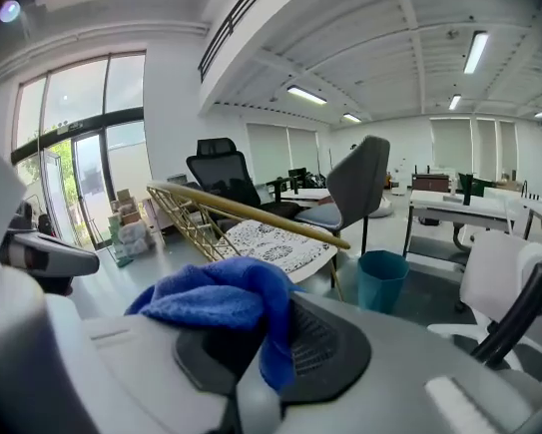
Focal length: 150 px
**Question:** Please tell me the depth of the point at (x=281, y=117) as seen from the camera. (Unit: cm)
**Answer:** approx. 418.8cm

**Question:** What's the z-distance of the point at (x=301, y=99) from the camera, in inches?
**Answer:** approx. 129.5in

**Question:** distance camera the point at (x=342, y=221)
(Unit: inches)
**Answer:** approx. 25.0in

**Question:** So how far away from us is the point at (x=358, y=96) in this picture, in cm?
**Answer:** approx. 295.4cm

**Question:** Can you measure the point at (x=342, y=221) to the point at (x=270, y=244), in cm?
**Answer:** approx. 35.1cm

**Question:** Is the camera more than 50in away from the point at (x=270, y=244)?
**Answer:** no

